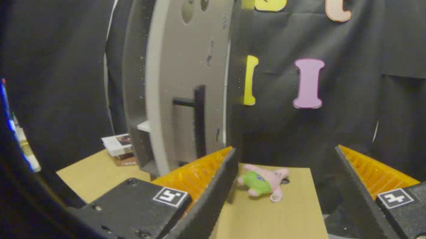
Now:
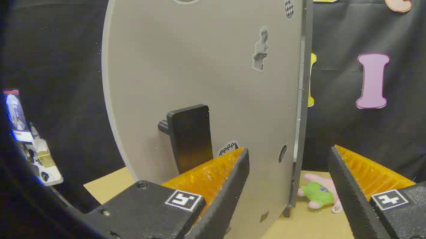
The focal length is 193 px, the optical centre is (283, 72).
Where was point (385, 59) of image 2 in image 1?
[321, 64]
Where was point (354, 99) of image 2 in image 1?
[291, 99]
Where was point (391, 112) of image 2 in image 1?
[330, 112]
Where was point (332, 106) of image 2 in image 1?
[271, 105]
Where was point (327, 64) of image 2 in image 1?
[267, 67]
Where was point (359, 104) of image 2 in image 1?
[296, 104]
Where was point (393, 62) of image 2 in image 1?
[329, 66]
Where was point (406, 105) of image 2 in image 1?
[344, 106]
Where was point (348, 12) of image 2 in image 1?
[290, 20]
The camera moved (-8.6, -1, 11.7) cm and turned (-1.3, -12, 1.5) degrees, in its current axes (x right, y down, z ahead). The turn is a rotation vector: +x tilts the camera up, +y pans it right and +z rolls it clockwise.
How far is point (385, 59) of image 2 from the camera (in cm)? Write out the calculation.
Match in image 1: (321, 64)
Lens distortion: too large to triangulate
Depth ≈ 85.2 cm
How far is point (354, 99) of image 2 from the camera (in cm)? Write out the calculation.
Match in image 1: (291, 99)
Lens distortion: too large to triangulate
Depth ≈ 91.3 cm
